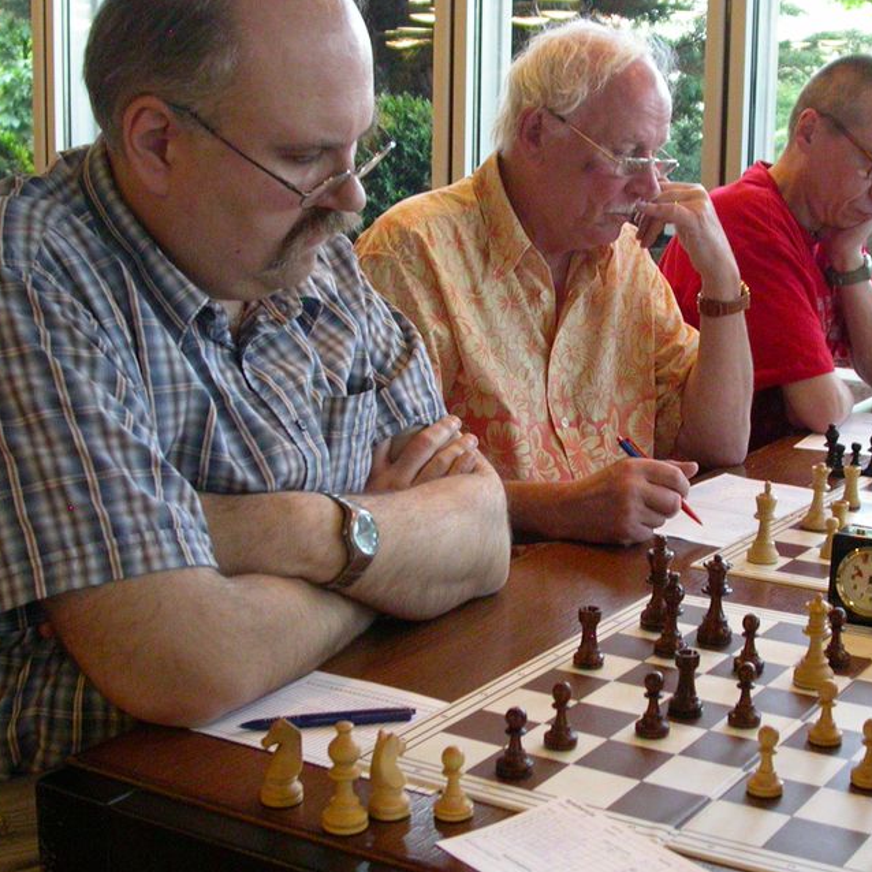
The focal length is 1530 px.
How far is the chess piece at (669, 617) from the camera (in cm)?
133.6
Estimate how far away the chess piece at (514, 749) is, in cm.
108.5
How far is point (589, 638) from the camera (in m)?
1.298
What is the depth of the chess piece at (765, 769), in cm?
104.1
